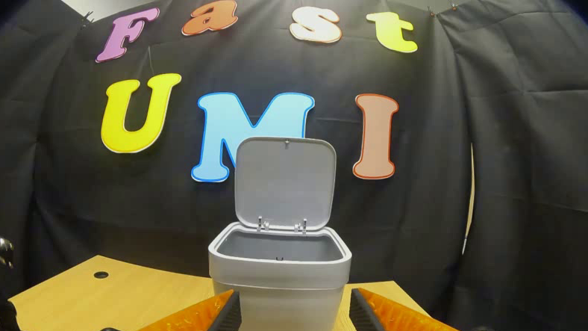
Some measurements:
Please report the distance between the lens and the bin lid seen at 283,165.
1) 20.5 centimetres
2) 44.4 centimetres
2)

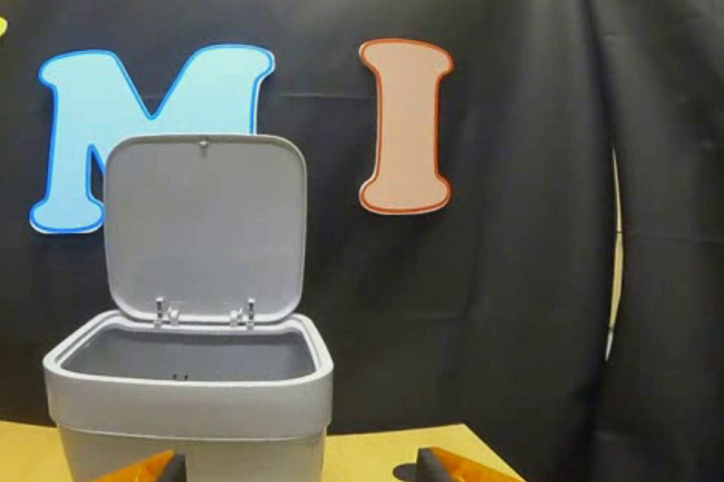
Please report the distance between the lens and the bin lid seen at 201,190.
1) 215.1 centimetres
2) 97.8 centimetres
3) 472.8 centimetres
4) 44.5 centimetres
4)

